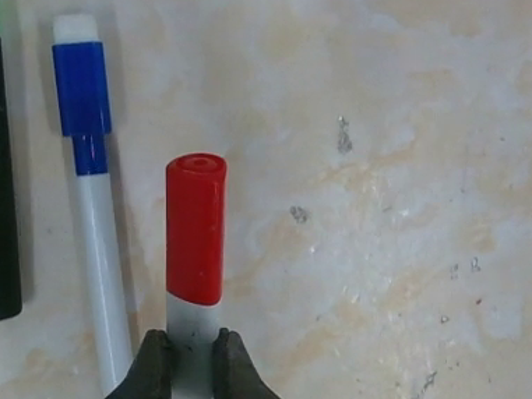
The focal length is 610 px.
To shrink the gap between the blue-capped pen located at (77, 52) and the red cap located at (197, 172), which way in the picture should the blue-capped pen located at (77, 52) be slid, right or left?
Right.

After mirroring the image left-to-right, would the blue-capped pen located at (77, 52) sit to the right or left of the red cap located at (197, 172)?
Right.

